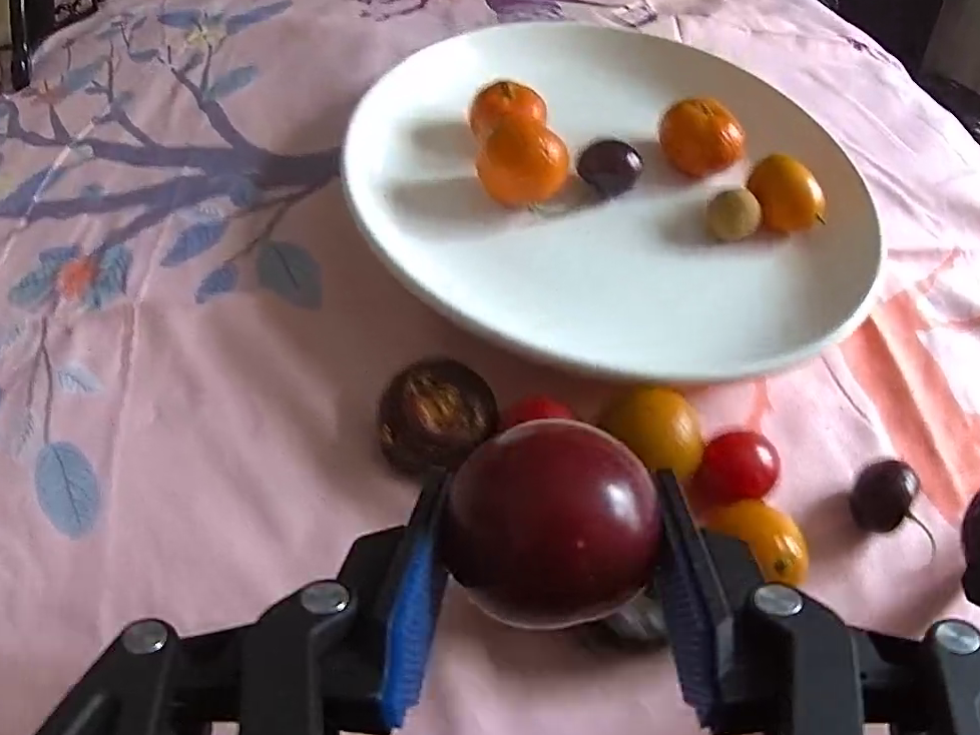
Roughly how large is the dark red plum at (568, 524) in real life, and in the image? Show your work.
Physical span ~ 3.6 cm
Opposite edges: (447, 524), (660, 524)
Span in pixels = 660 - 447 = 213 px
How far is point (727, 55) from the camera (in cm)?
42.3
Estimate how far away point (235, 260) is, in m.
0.243
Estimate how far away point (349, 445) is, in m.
0.200
